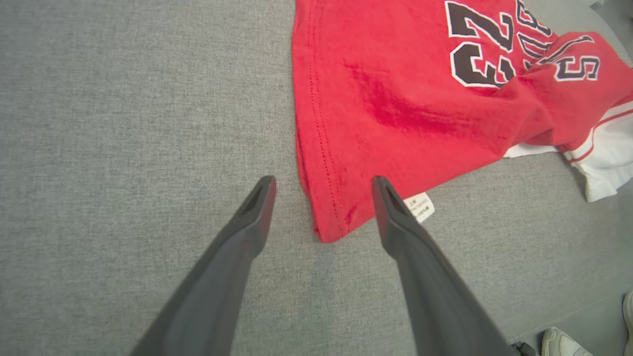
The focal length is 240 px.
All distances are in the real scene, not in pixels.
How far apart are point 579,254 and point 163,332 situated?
333 mm

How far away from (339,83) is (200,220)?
12.8 cm

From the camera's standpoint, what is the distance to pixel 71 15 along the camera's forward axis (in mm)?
140

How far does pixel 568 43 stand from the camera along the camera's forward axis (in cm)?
20.5

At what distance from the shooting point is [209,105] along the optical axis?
0.483 feet

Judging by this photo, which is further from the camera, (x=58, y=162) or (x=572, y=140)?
(x=572, y=140)

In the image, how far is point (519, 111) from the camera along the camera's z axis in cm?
16.4

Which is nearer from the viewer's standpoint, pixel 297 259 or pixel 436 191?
pixel 297 259

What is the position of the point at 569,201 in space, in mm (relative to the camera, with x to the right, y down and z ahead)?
(242, 30, 220)

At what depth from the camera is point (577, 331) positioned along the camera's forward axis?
21.7 centimetres

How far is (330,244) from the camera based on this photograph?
15.1 cm

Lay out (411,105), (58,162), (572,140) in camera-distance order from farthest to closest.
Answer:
(572,140)
(411,105)
(58,162)

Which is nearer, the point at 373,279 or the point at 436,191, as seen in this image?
the point at 373,279

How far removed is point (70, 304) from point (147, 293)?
0.04 metres

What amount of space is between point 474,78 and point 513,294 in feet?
0.60

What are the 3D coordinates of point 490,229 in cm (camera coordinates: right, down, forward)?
(13.6, 4.7, 18.6)

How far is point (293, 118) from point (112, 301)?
0.465 ft

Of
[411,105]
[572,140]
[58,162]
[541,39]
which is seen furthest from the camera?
[541,39]

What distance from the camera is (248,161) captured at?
14.6 centimetres

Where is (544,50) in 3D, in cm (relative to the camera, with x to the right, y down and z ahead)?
(24.8, -13.1, 25.0)

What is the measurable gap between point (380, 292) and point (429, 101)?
0.13 meters

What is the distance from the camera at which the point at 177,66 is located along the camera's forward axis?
0.15m

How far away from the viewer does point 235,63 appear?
0.16 metres
